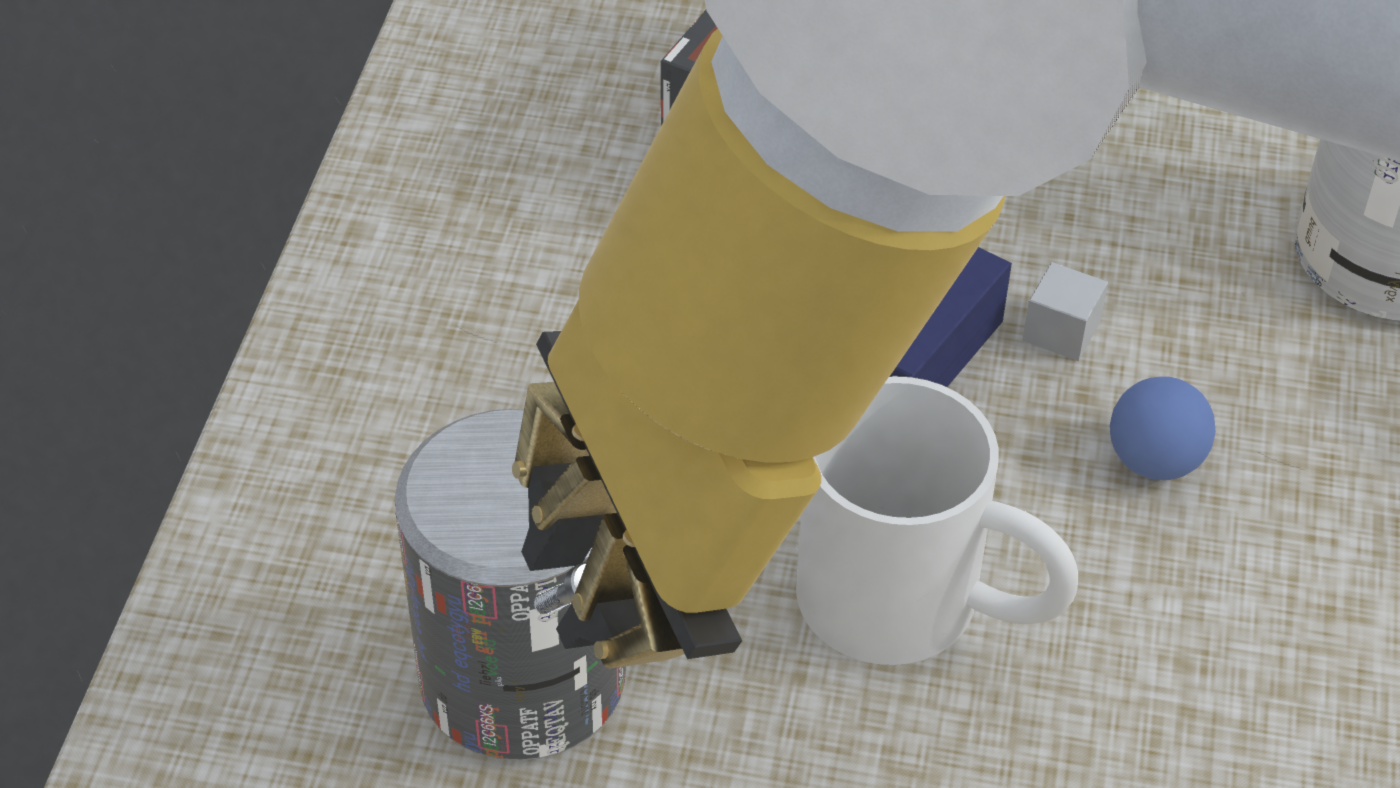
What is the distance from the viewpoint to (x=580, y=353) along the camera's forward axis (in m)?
0.609

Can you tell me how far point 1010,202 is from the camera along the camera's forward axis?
3.393ft

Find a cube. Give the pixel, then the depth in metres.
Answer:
(1064, 311), 0.959 metres

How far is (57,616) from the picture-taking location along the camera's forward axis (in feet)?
5.949

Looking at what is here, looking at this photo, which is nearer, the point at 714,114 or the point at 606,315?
the point at 714,114

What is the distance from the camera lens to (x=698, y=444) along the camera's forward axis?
550 millimetres

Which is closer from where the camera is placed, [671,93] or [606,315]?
[606,315]

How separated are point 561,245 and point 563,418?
395 mm

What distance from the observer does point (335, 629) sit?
883 millimetres

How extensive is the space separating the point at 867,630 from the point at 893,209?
0.381m

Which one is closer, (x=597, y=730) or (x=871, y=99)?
(x=871, y=99)

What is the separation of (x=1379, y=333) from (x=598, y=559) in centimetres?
48.7

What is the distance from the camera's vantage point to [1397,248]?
954 mm

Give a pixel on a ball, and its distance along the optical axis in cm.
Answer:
(1162, 428), 90.5 cm

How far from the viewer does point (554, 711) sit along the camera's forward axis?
82.4 cm

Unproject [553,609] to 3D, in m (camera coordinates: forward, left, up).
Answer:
(0.653, 0.040, -0.058)

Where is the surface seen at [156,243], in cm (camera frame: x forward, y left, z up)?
(207.3, 46.6, 12.9)

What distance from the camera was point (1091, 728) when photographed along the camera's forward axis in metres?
0.858

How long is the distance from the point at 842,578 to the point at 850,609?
0.016 metres
